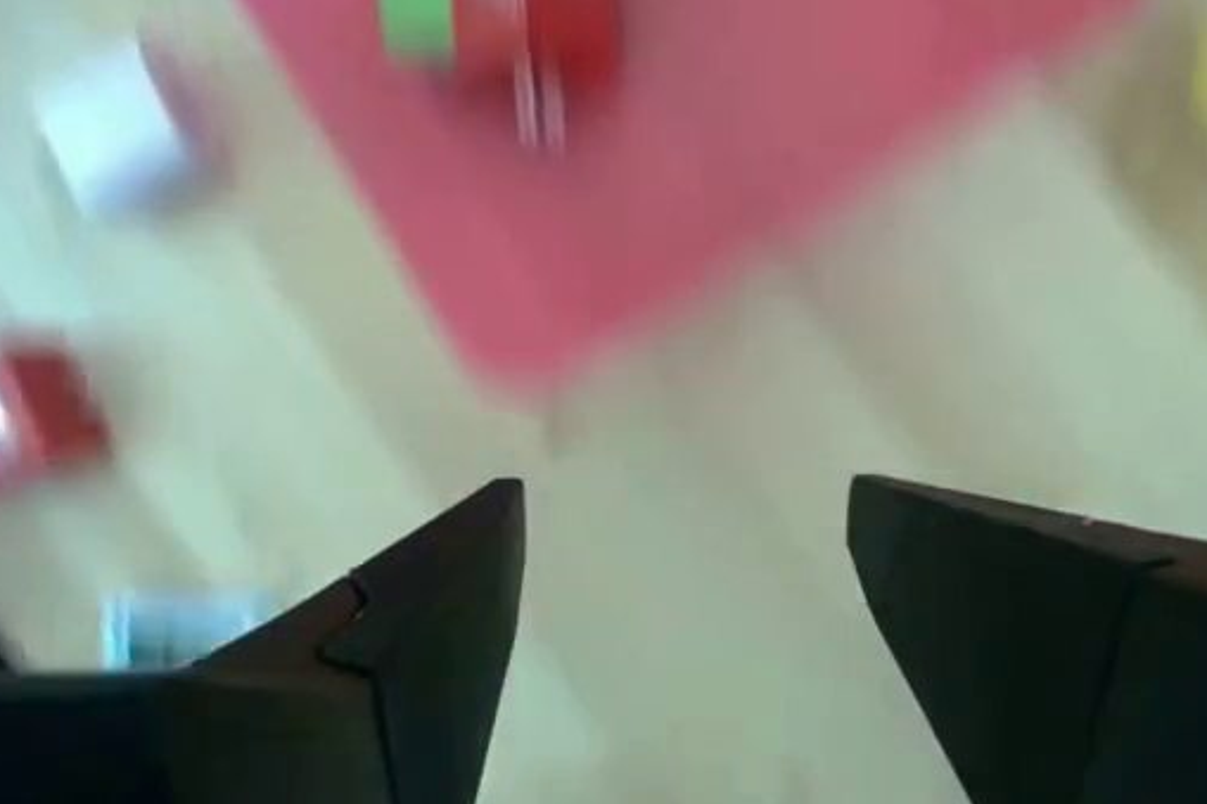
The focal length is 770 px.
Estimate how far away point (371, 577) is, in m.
0.075
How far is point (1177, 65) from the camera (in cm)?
22.0
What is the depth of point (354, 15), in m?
0.258
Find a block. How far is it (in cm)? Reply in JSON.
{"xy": [124, 150], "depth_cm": 25.2}
